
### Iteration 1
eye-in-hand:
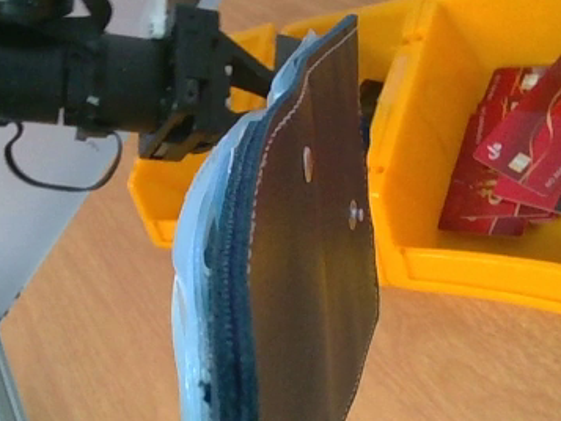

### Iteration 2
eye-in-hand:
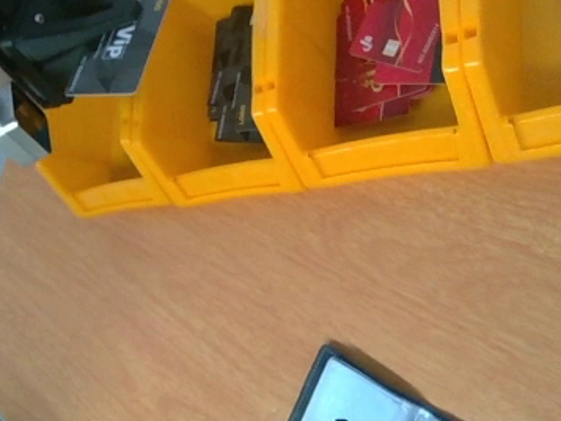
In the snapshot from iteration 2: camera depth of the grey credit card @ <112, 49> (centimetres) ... 38
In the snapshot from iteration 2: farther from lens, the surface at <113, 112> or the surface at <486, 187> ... surface at <113, 112>
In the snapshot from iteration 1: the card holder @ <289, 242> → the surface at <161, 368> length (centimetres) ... 45
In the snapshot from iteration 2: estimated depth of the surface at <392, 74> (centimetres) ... 41
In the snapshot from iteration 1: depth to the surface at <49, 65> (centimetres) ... 33
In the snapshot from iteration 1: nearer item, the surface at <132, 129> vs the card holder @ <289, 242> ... card holder @ <289, 242>
